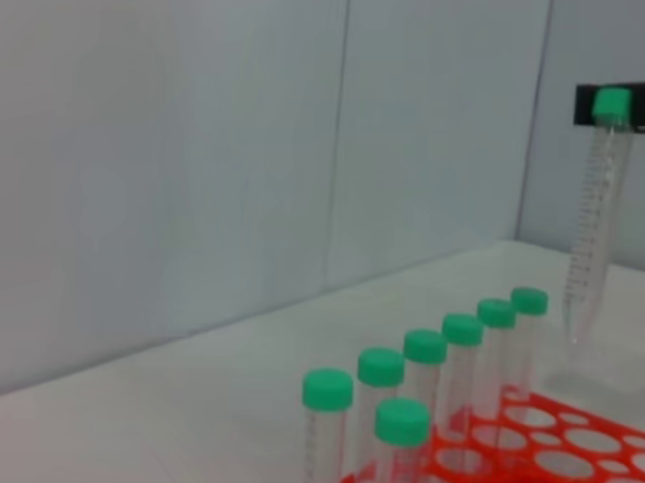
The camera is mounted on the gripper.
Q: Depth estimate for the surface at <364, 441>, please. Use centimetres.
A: 37.6 centimetres
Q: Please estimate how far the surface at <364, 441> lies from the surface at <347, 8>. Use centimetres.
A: 45.2 centimetres
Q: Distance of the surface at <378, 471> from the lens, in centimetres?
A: 32.8 centimetres
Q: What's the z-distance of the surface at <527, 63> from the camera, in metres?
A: 0.977 metres
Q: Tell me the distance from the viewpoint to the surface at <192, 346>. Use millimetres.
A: 654 millimetres
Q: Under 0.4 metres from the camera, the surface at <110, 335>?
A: no
